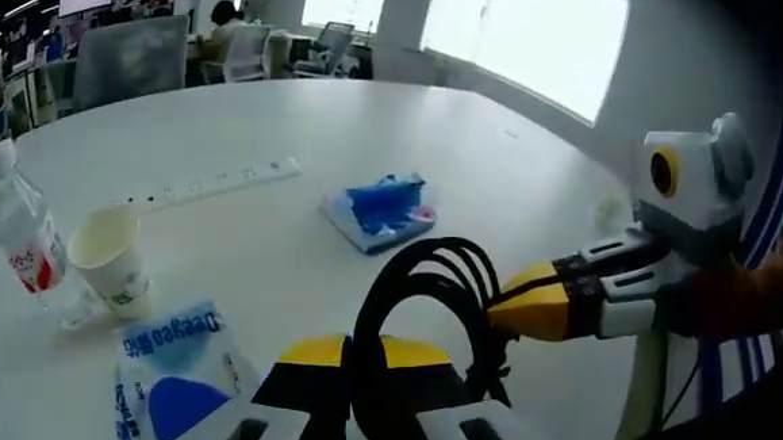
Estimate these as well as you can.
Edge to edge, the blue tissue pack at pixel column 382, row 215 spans 0.081 meters.
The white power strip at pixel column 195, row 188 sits 0.351 meters from the camera.
